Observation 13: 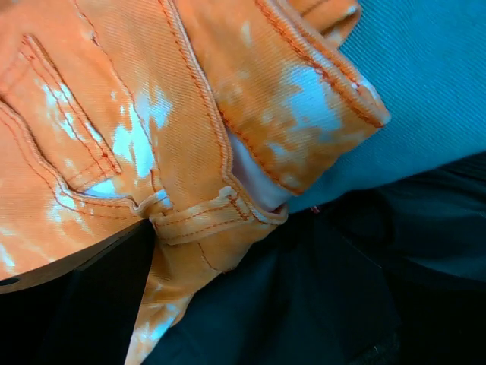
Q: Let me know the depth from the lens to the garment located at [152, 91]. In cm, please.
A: 11.1 cm or so.
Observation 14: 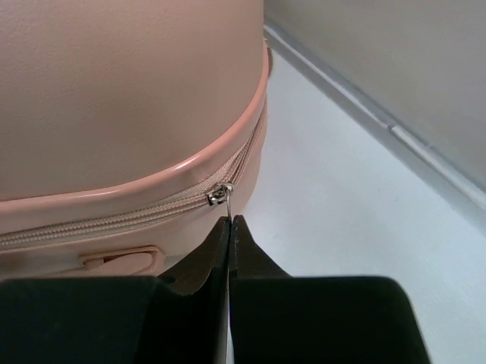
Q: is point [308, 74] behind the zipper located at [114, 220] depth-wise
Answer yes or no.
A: yes
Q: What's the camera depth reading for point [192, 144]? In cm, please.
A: Depth: 12.6 cm.
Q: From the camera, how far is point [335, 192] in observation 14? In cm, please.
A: Point [335, 192] in observation 14 sits about 27.0 cm away.
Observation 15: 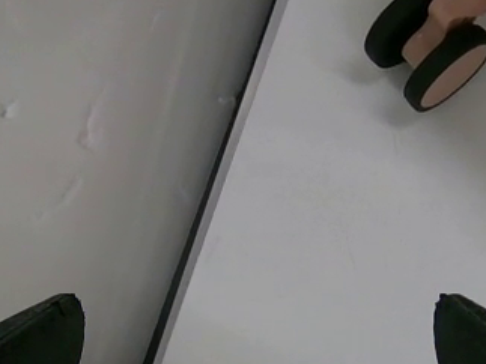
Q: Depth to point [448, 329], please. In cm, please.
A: Depth: 13.2 cm.
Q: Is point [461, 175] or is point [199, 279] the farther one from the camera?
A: Point [199, 279] is deeper.
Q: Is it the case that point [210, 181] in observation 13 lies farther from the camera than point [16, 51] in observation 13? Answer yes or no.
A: no
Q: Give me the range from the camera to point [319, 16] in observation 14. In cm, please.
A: Roughly 33.6 cm from the viewpoint.
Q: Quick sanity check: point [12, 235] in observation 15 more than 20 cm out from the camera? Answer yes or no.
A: yes
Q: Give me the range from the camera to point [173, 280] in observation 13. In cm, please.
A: 13.9 cm or so.
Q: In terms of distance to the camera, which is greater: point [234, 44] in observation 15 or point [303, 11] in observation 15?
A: Point [234, 44] in observation 15 is further.
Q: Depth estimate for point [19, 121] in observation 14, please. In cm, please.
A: About 9.3 cm.
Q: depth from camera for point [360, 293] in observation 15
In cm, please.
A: Roughly 35.3 cm from the viewpoint.
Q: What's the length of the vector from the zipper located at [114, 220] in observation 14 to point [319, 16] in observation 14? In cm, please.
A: I'd say 32.6 cm.
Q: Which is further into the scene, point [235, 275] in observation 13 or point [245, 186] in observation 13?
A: I'd go with point [235, 275] in observation 13.
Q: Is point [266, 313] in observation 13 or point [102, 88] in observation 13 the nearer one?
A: That would be point [102, 88] in observation 13.
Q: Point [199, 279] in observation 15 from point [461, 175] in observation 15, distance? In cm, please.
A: 18.1 cm
